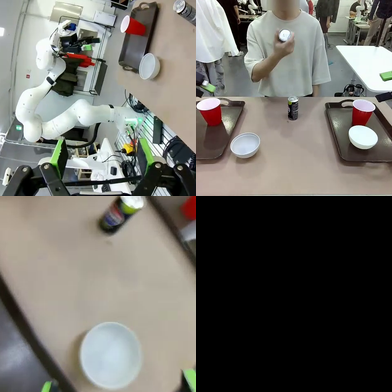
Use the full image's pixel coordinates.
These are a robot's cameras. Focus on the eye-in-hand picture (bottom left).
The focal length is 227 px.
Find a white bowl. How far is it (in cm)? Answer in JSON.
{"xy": [111, 355], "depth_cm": 40.5}
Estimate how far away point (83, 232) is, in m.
0.46
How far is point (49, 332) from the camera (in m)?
0.38
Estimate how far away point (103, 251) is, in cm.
47.3
